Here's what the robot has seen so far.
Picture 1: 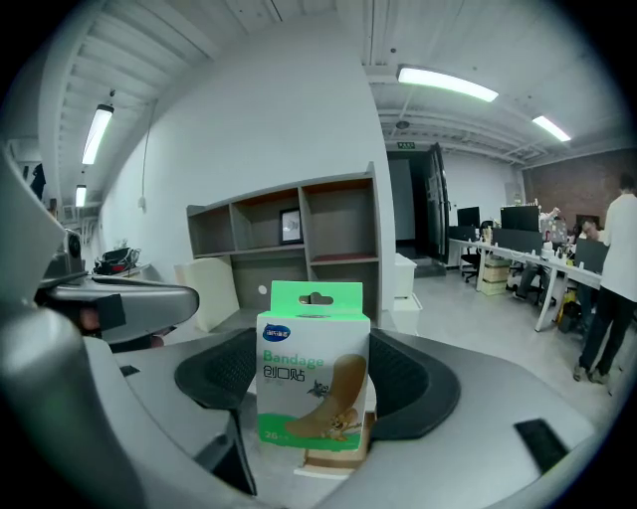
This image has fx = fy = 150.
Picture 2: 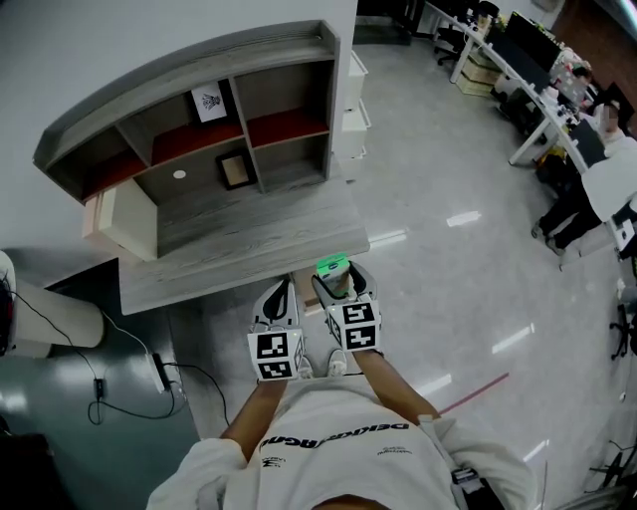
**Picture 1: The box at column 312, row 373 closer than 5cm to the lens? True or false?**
False

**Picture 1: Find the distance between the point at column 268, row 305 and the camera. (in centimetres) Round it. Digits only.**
77

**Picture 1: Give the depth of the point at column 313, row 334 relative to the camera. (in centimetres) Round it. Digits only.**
8

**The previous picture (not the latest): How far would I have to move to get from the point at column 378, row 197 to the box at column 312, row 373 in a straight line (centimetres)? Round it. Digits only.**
50

